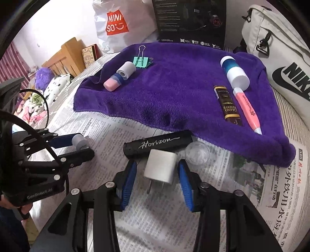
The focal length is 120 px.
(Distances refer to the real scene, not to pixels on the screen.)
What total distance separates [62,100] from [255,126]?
0.43 meters

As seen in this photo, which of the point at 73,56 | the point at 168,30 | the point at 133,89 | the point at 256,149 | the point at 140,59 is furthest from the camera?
the point at 73,56

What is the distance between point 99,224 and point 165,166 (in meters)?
0.08

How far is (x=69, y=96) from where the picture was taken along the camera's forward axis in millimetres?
249

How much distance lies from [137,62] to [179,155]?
223mm

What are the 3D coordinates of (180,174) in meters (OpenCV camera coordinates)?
(0.022, 0.041, 0.107)

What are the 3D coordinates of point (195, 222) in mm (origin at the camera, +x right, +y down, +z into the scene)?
(38, 91, 91)

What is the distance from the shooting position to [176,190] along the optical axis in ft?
0.37

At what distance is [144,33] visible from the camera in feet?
0.93

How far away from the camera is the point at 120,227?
0.308ft

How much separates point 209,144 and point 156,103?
0.08m

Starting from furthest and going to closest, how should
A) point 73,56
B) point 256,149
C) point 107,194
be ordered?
point 73,56
point 256,149
point 107,194

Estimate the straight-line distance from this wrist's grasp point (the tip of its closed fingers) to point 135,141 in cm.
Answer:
3.8

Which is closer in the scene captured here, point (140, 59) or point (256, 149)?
point (256, 149)

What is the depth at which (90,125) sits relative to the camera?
7.09 inches

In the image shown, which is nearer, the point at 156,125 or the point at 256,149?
the point at 256,149

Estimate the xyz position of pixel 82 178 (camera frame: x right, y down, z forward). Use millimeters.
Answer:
(-101, 63, 130)

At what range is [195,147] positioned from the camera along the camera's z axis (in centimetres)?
13.2

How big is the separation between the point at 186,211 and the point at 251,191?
0.264 ft

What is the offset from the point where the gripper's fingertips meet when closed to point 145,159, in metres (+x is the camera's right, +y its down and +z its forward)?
(-0.016, -0.005, 0.007)

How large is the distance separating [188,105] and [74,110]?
228 mm

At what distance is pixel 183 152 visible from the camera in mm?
134

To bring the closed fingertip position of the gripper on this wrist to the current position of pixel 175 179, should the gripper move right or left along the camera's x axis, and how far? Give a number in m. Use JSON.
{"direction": "right", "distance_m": 0.018}

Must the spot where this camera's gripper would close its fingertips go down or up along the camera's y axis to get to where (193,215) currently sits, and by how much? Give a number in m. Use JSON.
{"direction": "down", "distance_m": 0.048}

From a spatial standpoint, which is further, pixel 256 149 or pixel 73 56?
pixel 73 56

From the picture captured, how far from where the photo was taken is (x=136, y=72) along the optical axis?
232 mm

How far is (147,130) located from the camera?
15.7 centimetres
